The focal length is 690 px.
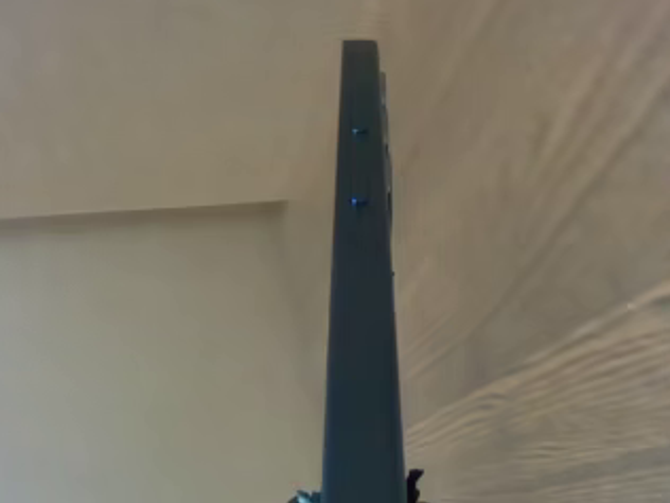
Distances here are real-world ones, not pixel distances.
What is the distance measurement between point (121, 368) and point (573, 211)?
2.332ft

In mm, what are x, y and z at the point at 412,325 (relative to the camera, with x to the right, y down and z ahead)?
(71, 68, 619)

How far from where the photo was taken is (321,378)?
94.3 centimetres

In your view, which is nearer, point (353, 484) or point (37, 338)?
point (353, 484)

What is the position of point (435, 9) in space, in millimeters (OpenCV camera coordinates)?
(76, -178, 512)

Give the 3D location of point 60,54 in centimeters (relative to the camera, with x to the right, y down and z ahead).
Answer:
(-25.0, -18.0, 65.7)

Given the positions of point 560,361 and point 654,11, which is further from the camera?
point 560,361

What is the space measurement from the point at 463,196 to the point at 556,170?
0.115 meters

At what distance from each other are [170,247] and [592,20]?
765mm

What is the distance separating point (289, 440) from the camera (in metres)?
0.949

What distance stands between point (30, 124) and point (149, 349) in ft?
1.117

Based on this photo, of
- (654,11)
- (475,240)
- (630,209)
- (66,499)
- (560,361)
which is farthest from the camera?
(66,499)

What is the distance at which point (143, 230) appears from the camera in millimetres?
1009

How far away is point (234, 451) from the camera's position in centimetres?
92.4

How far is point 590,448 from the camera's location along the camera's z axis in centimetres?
38.3

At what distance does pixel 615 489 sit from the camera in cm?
36.6

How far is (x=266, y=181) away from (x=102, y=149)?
223mm

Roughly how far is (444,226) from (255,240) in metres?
0.558

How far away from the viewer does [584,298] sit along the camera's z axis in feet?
1.237

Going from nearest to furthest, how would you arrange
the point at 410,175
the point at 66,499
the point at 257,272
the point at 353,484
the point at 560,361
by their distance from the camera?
the point at 353,484 < the point at 560,361 < the point at 410,175 < the point at 66,499 < the point at 257,272

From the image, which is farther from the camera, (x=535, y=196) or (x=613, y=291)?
(x=535, y=196)

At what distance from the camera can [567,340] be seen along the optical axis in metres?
0.396

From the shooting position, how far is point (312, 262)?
2.976 ft
